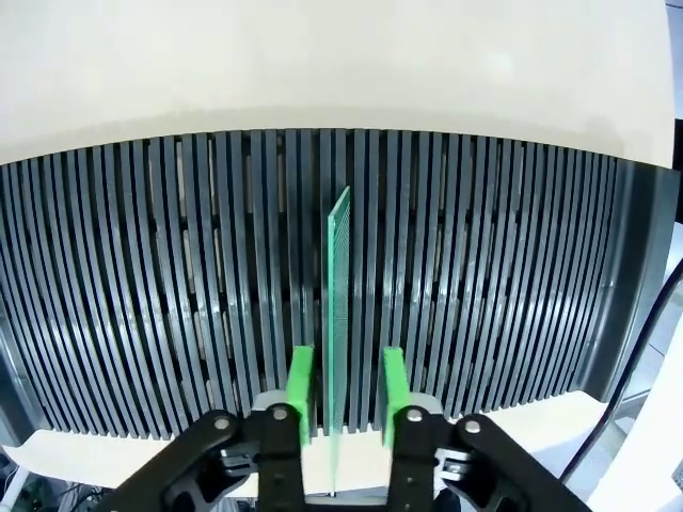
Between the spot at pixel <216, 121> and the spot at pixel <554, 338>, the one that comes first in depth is the spot at pixel <216, 121>.
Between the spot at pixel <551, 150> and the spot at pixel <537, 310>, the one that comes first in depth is the spot at pixel <551, 150>.
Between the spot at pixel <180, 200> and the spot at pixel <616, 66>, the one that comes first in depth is the spot at pixel <180, 200>.
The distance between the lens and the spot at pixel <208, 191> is 17 centimeters.
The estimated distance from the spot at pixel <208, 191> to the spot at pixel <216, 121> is 4 centimeters.
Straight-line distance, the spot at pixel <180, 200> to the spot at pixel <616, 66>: 30 centimeters.
